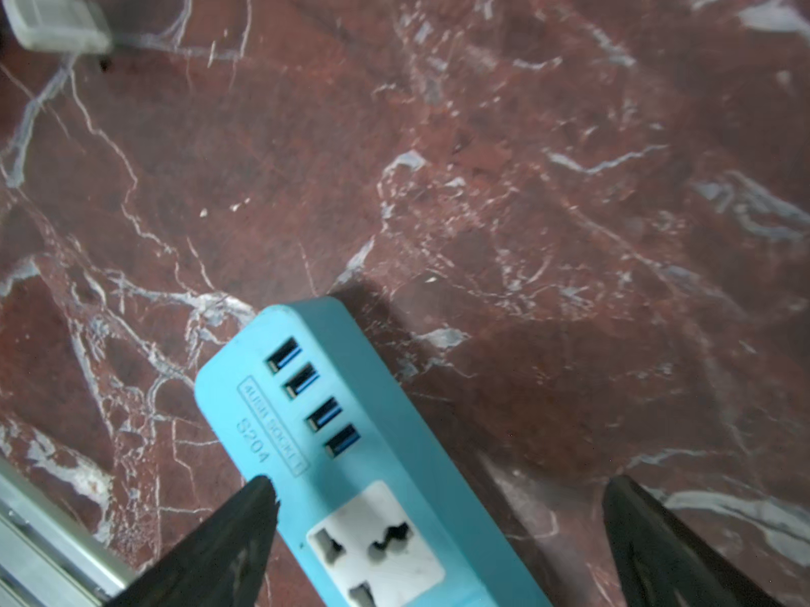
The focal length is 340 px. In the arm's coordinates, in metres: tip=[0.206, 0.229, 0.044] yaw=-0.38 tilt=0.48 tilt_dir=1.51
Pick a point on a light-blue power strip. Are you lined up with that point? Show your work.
Light-blue power strip: pixel (388, 529)
Spot straight below the gripper: (455, 438)
Offset right in the image ≈ -0.019 m
Offset up in the image ≈ -0.019 m
Image right, in the arm's axes = (cos(yaw), sin(yaw)) = (cos(-0.38), sin(-0.38)) = (0.929, -0.371)
Image up, in the arm's axes = (-sin(yaw), cos(yaw)) = (0.371, 0.929)
Move = offset right * image right + offset up * image up = -0.019 * (0.929, -0.371) + (-0.019) * (0.371, 0.929) = (-0.025, -0.011) m
New position = tip + move = (0.206, 0.229) + (-0.025, -0.011) = (0.181, 0.218) m
Distance to move = sqrt((-0.025)^2 + (-0.011)^2) = 0.027 m
Lined up (within 0.02 m)? 0.027 >= 0.02, so no
